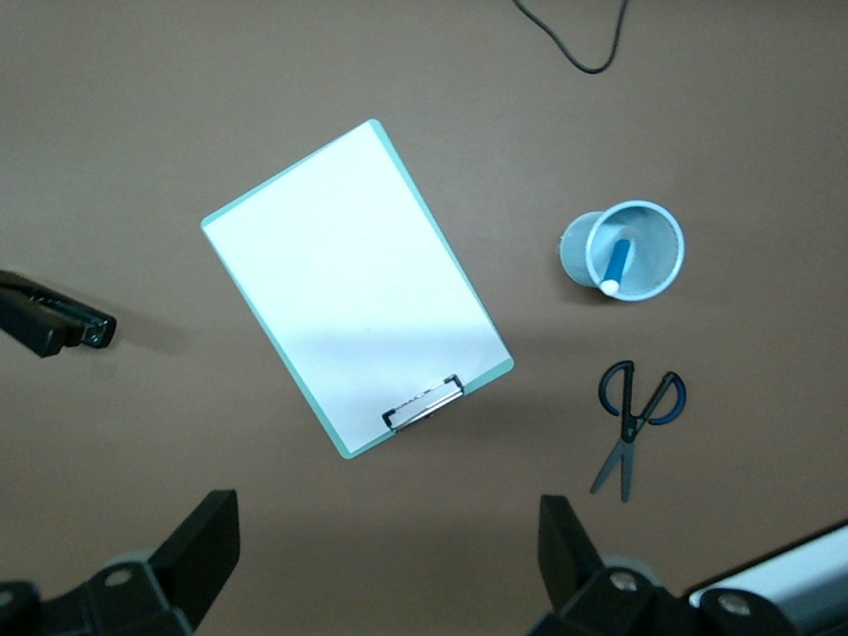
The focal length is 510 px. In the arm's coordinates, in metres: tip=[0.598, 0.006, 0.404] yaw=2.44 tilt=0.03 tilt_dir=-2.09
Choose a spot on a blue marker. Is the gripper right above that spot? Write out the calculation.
Blue marker: pixel (611, 284)
Where the gripper would land: (416, 343)
Gap right in the picture ≈ 0.172 m
Gap up in the picture ≈ 0.064 m
Picture right, in the arm's axes = (cos(yaw), sin(yaw)) = (cos(2.44), sin(2.44)) = (-0.764, 0.645)
Picture up, in the arm's axes = (-sin(yaw), cos(yaw)) = (-0.645, -0.764)
Move = gap right * picture right + gap up * picture up = 0.172 * (-0.764, 0.645) + 0.064 * (-0.645, -0.764) = (-0.173, 0.062) m
Goal = tip + move = (0.598, 0.006) + (-0.173, 0.062) = (0.425, 0.068) m
Length of the move = sqrt((-0.173)^2 + 0.062^2) = 0.184 m
Lined up (within 0.02 m)? 0.184 >= 0.02, so no
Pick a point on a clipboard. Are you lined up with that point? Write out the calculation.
Clipboard: pixel (337, 255)
Where the gripper would land: (416, 343)
Gap right in the picture ≈ -0.084 m
Gap up in the picture ≈ 0.098 m
Picture right, in the arm's axes = (cos(yaw), sin(yaw)) = (cos(2.44), sin(2.44)) = (-0.764, 0.645)
Picture up, in the arm's axes = (-sin(yaw), cos(yaw)) = (-0.645, -0.764)
Move = gap right * picture right + gap up * picture up = -0.084 * (-0.764, 0.645) + 0.098 * (-0.645, -0.764) = (0.001, -0.129) m
Goal = tip + move = (0.598, 0.006) + (0.001, -0.129) = (0.599, -0.123) m
Length of the move = sqrt(0.001^2 + (-0.129)^2) = 0.129 m
Lined up (within 0.02 m)? 0.129 >= 0.02, so no
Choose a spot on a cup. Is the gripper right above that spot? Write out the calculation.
Cup: pixel (626, 251)
Where the gripper would land: (416, 343)
Gap right in the picture ≈ 0.207 m
Gap up in the picture ≈ 0.095 m
Picture right, in the arm's axes = (cos(yaw), sin(yaw)) = (cos(2.44), sin(2.44)) = (-0.764, 0.645)
Picture up, in the arm's axes = (-sin(yaw), cos(yaw)) = (-0.645, -0.764)
Move = gap right * picture right + gap up * picture up = 0.207 * (-0.764, 0.645) + 0.095 * (-0.645, -0.764) = (-0.219, 0.061) m
Goal = tip + move = (0.598, 0.006) + (-0.219, 0.061) = (0.379, 0.067) m
Length of the move = sqrt((-0.219)^2 + 0.061^2) = 0.227 m
Lined up (within 0.02 m)? 0.227 >= 0.02, so no
